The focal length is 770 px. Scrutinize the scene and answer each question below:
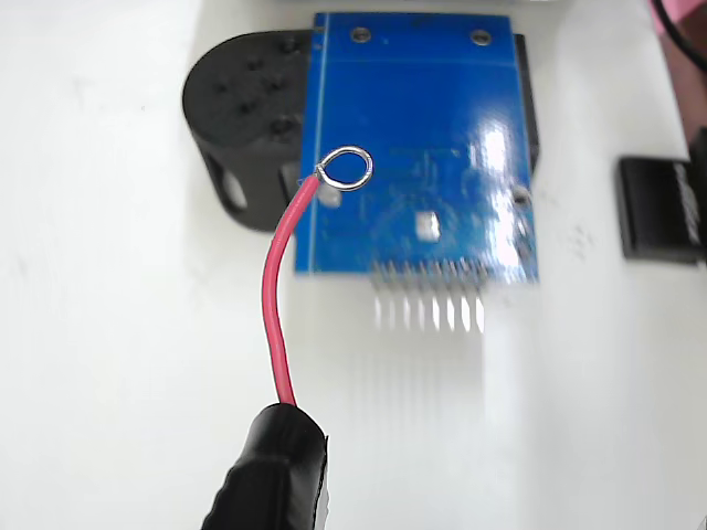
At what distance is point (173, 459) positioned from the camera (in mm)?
321

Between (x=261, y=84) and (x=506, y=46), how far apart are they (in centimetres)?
10.4

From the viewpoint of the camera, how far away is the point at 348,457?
319mm

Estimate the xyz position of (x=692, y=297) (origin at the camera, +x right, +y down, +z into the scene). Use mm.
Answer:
(156, 15, 344)

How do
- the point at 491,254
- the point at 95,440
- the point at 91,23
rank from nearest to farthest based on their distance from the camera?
the point at 491,254, the point at 95,440, the point at 91,23

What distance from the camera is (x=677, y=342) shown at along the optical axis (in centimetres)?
33.5

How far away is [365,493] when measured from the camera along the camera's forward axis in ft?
1.024

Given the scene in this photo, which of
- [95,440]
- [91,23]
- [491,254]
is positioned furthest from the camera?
[91,23]

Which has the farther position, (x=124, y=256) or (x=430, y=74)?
(x=124, y=256)

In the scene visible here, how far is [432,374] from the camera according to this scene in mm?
333

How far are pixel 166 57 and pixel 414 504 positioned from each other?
289mm

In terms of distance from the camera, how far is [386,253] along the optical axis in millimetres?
272

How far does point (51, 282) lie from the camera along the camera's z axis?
14.26 inches

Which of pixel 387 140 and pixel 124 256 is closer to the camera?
pixel 387 140

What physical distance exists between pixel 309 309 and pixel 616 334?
0.143m

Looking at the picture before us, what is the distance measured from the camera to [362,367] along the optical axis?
337 millimetres

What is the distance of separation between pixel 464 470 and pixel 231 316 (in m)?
0.128

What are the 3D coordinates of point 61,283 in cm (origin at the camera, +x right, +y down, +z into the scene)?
(-16.1, 0.8, 36.2)

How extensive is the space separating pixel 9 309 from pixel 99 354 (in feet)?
0.210

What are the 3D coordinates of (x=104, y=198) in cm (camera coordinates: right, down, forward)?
(-14.4, -3.7, 38.2)

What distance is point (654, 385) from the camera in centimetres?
32.6

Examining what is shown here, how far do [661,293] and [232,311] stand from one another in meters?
0.205
